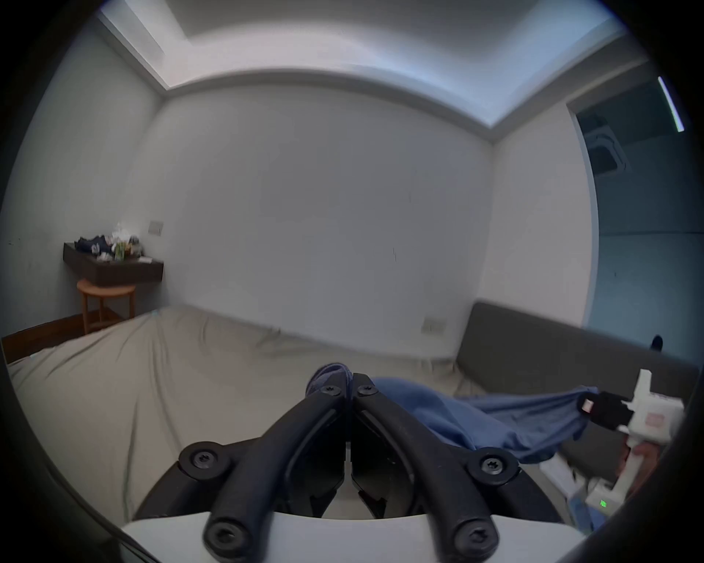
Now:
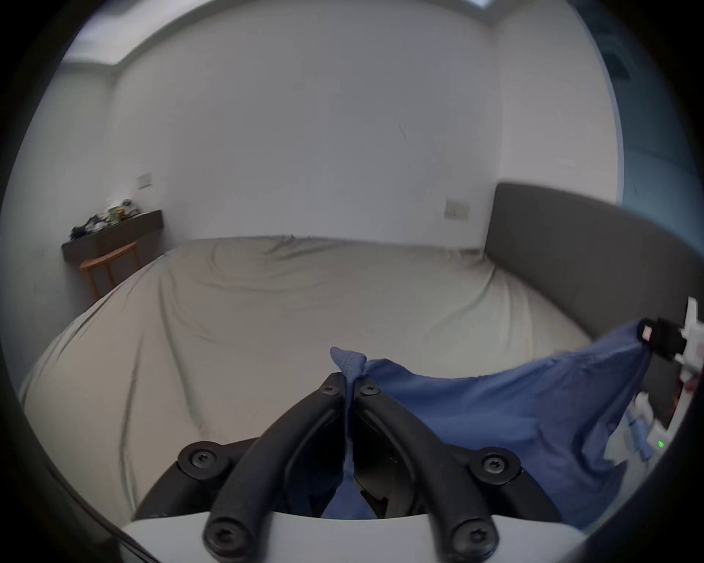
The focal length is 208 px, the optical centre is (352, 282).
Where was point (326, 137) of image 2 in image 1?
[326, 246]
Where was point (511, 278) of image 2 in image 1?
[477, 388]
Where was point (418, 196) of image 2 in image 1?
[400, 311]
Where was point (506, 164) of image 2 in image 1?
[485, 281]
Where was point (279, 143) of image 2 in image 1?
[283, 241]
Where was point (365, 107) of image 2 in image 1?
[365, 222]
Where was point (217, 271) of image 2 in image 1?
[206, 354]
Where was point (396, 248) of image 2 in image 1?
[372, 356]
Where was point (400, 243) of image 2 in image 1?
[377, 351]
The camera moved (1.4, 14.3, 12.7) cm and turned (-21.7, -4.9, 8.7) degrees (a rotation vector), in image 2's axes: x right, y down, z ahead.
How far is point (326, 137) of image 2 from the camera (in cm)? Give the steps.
Same point in image 1: (326, 246)
Lens distortion: too large to triangulate
Depth by eye ≈ 94.2 cm
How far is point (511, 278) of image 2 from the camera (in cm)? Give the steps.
Same point in image 1: (477, 388)
Lens distortion: too large to triangulate
Depth by eye ≈ 92.6 cm
